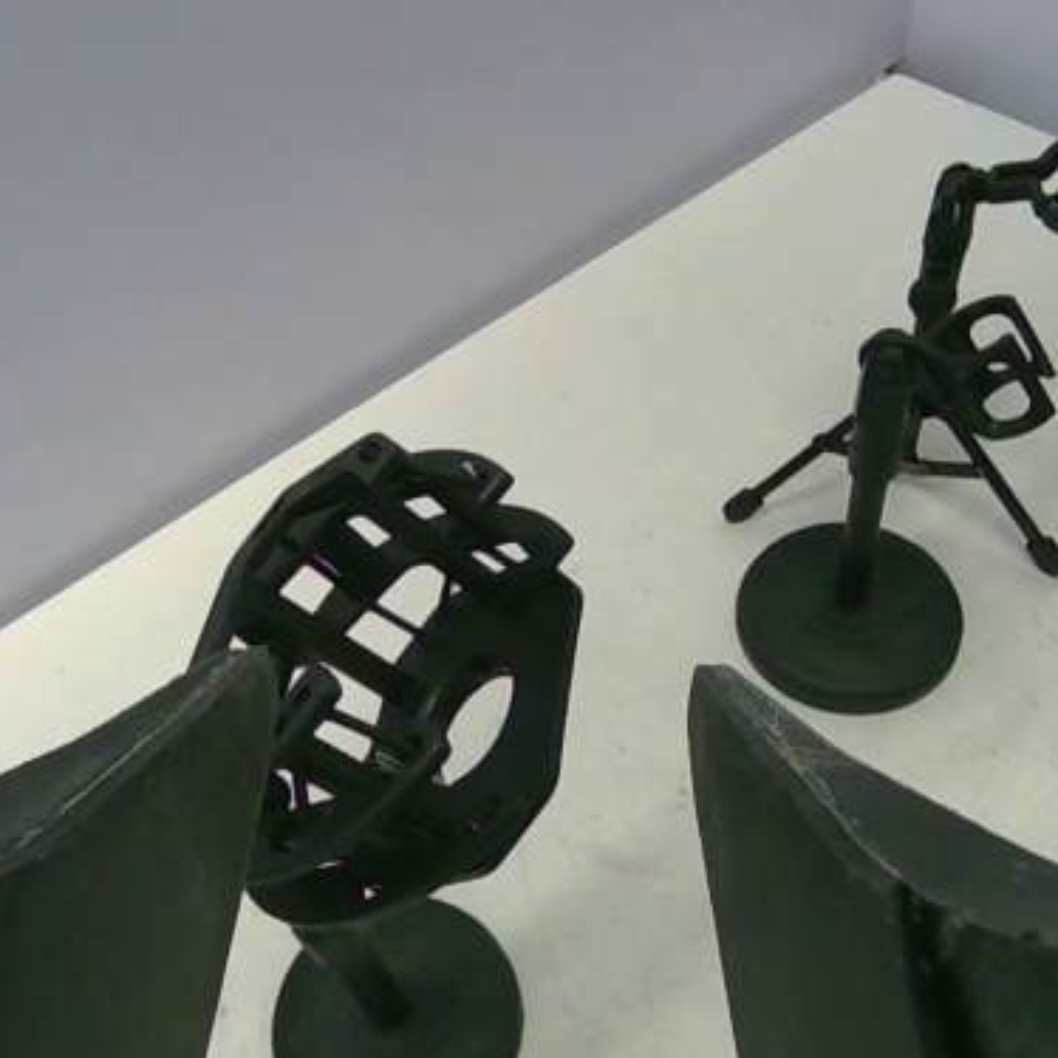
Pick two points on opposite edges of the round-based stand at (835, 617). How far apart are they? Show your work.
Physical span ≈ 11.4 cm
Edges: (736, 601), (960, 638)
Span in the image = √((960 - 736)² + (638 - 601)²) = 227 px
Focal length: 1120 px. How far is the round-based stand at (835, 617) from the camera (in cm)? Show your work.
Distance from the camera = focal length × physical span / span in the image = 1120 × 11.4 / 227 = 56.2 cm
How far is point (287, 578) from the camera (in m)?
0.27
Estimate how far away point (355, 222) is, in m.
0.67
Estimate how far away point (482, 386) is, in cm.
73.9
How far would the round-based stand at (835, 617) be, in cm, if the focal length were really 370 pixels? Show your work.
Distance from the camera = focal length × physical span / span in the image = 370 × 11.4 / 227 = 18.6 cm
